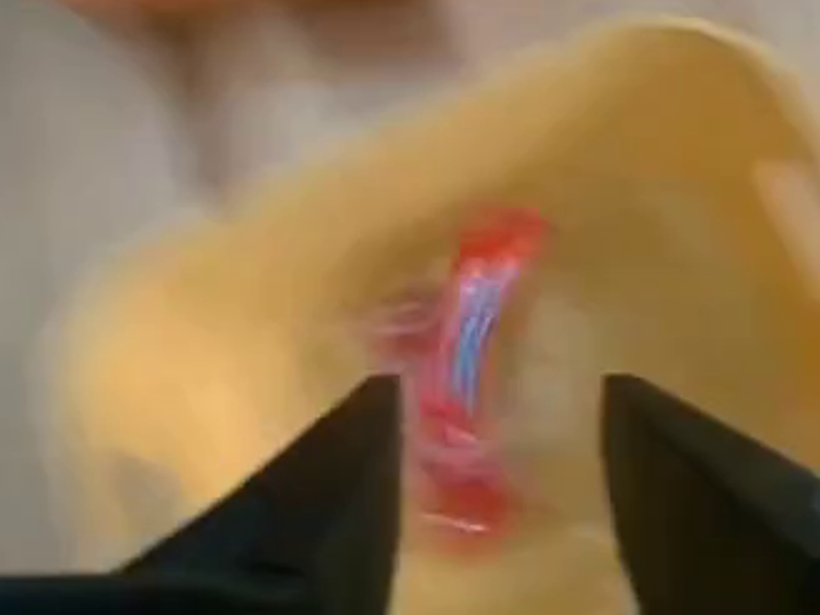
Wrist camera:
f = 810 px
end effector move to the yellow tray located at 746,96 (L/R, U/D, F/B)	Right: 49 mm, up: 32 mm, forward: 61 mm.
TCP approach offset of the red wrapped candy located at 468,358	76 mm.
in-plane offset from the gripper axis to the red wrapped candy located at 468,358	Left: 3 mm, down: 31 mm.
